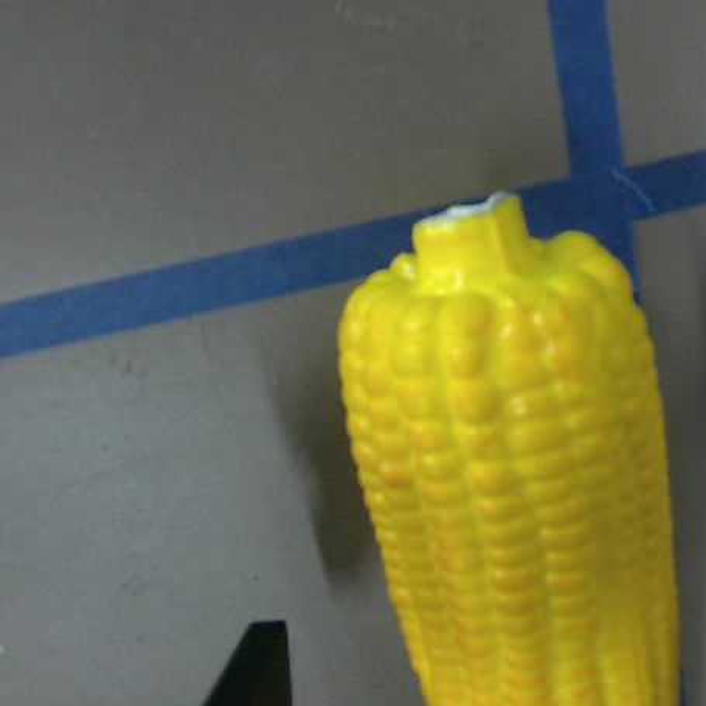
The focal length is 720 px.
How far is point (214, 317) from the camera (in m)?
0.136
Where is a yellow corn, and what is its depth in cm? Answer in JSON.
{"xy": [500, 376], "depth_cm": 9.7}
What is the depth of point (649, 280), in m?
0.140
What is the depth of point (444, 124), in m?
0.127
